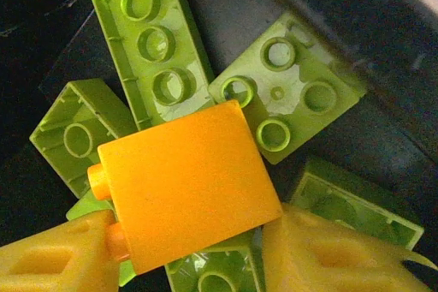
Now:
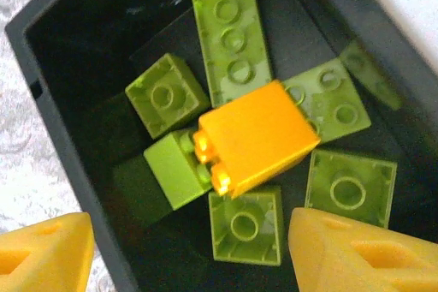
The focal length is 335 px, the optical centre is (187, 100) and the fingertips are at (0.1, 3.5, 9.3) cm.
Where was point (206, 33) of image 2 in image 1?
[118, 40]
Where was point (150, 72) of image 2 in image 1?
[55, 110]
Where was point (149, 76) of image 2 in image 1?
[54, 116]
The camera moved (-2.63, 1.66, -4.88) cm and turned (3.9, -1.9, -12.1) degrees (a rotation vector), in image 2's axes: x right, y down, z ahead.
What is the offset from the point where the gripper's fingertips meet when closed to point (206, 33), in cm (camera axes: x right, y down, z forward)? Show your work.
Match in image 1: (118, 40)
Lens distortion: small
Without the rotation = (118, 40) rotated by (-3.9, 1.9, 12.1) degrees = (142, 52)
Shift in x = 142 - 206 = -64 px
Pixels from centre = 142 - 187 = -45 px
Depth = (focal length · move right - pixels from centre · move ahead) / shift = (335 · (-2.63) - (-45) · (-4.88)) / (-64) = (-881.05 - 219.6) / (-64) = -1100.65 / (-64) = 17.2 cm
Right of the camera = (x - centre x) · depth / focal length = (206 - 187) · 17.2 / 335 = 1.0 cm
Down from the camera = (y - centre y) · depth / focal length = (33 - 100) · 17.2 / 335 = -3.4 cm
Offset = (right, down, depth) - fingertips = (1.0, -3.4, 17.2) - (0.1, 3.5, 9.3) = (0.9, -6.9, 7.9) cm
Is that point where the fingertips would close? no
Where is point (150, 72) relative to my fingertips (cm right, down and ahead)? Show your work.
Match in image 1: (55, 110)
Lens distortion: small
Without the rotation = (55, 110) rotated by (-3.9, 1.9, 12.1) degrees = (66, 106)
Shift in x = 66 - 150 = -84 px
Pixels from centre = 66 - 187 = -121 px
Depth = (focal length · move right - pixels from centre · move ahead) / shift = (335 · (-2.63) - (-121) · (-4.88)) / (-84) = (-881.05 - 590.48) / (-84) = -1471.53 / (-84) = 17.5 cm
Right of the camera = (x - centre x) · depth / focal length = (150 - 187) · 17.5 / 335 = -1.9 cm
Down from the camera = (y - centre y) · depth / focal length = (72 - 100) · 17.5 / 335 = -1.5 cm
Offset = (right, down, depth) - fingertips = (-1.9, -1.5, 17.5) - (0.1, 3.5, 9.3) = (-2.0, -5.0, 8.2) cm
Is that point where the fingertips would close? no
